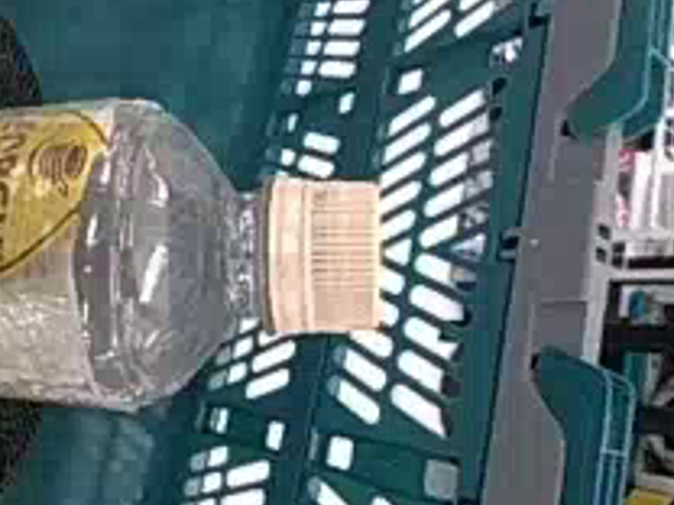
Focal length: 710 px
[request] Let me check the distance from the surface at (358, 370) to the surface at (209, 425). (in centimeters)
[reply] 11.7 cm
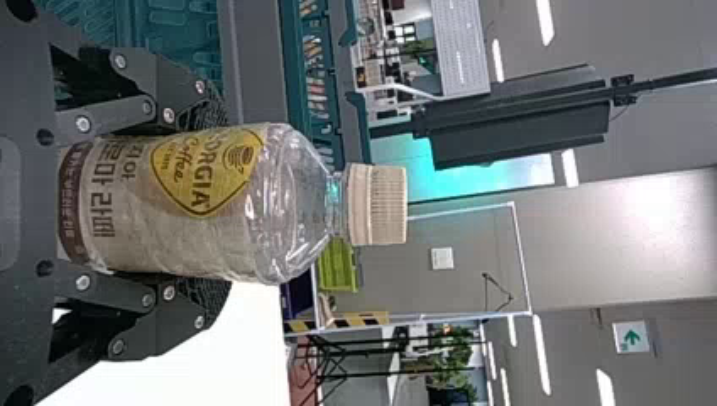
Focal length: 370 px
[request] Let me check the distance from the surface at (667, 330) to the surface at (547, 95). (in centimeters)
[reply] 212.1 cm
